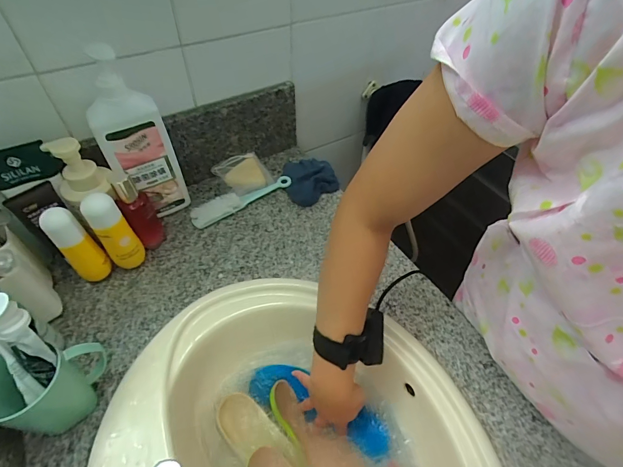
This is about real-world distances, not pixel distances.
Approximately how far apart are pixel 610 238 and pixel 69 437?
1.925 feet

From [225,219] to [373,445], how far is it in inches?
17.23

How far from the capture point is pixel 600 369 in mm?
318

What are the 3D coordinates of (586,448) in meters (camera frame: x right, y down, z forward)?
(0.305, 0.238, 0.395)

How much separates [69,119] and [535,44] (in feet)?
1.93

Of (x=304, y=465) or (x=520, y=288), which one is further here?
(x=304, y=465)

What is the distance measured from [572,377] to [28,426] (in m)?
0.57

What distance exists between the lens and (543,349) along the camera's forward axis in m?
0.36

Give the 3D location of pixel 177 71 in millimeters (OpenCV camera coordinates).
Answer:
(-234, -282, 606)

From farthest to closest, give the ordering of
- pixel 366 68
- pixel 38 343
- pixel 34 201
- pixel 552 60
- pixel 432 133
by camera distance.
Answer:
pixel 366 68 → pixel 34 201 → pixel 38 343 → pixel 432 133 → pixel 552 60

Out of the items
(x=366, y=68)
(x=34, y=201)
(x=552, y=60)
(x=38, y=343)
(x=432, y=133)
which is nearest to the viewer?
(x=552, y=60)

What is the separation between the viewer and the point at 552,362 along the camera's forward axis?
14.16 inches

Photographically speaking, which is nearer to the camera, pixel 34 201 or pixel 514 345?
pixel 514 345

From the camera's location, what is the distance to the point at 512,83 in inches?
8.68

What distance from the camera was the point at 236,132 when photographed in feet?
2.22

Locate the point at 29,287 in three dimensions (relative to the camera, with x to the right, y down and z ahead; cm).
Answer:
(-38.0, 7.2, 48.0)

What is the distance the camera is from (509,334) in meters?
0.41

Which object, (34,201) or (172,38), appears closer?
(34,201)

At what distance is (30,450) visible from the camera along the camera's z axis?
1.430 ft

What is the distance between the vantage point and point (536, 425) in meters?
0.46

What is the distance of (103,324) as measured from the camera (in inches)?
20.95

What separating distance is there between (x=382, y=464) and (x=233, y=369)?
0.25m

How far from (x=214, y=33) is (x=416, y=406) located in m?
0.63
